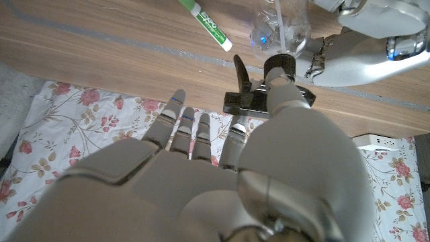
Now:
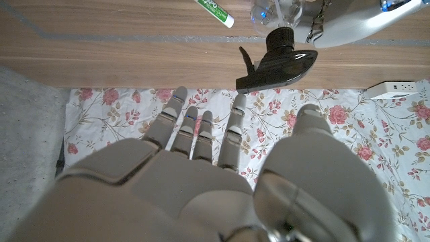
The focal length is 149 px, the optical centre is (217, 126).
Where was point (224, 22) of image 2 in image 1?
[221, 44]
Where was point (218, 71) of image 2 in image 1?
[210, 93]
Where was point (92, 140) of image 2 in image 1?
[54, 141]
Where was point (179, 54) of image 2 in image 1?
[172, 67]
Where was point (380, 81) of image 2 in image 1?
[365, 133]
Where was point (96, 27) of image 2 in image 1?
[83, 20]
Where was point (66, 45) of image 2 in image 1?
[45, 32]
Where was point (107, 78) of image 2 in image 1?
[90, 77]
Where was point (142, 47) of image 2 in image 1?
[132, 52]
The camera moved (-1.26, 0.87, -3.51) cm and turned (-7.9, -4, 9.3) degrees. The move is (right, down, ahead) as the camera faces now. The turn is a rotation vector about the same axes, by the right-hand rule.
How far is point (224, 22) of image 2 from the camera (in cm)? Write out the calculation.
In image 1: (221, 44)
Lens distortion: small, but non-square pixels can throw off triangulation
Depth by eye ≈ 29.5 cm
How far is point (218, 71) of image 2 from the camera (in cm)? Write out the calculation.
In image 1: (210, 93)
Lens distortion: small, but non-square pixels can throw off triangulation
Depth by eye ≈ 49.1 cm
